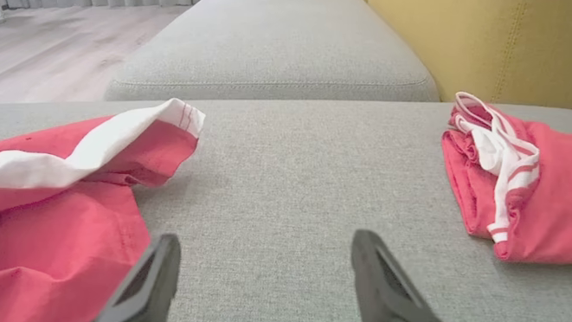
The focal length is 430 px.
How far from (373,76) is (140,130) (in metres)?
0.504

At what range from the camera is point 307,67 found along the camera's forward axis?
710mm

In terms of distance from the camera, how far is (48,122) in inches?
15.99

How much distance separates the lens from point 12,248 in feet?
0.658

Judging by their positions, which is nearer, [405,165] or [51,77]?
[405,165]

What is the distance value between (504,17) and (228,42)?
0.433 meters

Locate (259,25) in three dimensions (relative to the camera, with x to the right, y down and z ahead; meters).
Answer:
(-0.056, -0.273, 0.905)

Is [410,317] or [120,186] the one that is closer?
[410,317]

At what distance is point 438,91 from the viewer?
740 mm

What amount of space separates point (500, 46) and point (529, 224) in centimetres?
46.0

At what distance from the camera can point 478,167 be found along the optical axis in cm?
31.2

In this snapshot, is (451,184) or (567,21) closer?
(451,184)

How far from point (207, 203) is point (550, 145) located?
0.236 metres

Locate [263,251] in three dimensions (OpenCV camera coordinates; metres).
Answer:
(-0.013, 0.052, 0.239)

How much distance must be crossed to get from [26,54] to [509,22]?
2401mm

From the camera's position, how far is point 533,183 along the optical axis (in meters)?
0.252

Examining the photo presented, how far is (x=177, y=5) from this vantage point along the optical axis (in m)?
3.765

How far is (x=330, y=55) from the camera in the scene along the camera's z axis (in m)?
0.748

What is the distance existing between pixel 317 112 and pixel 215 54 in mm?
367

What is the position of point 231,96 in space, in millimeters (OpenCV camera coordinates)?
(-89, -102, 699)

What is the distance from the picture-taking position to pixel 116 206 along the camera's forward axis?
24.0 centimetres

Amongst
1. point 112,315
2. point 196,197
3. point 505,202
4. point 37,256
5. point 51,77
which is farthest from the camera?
point 51,77

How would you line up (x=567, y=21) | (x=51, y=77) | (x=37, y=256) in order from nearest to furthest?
(x=37, y=256) < (x=567, y=21) < (x=51, y=77)
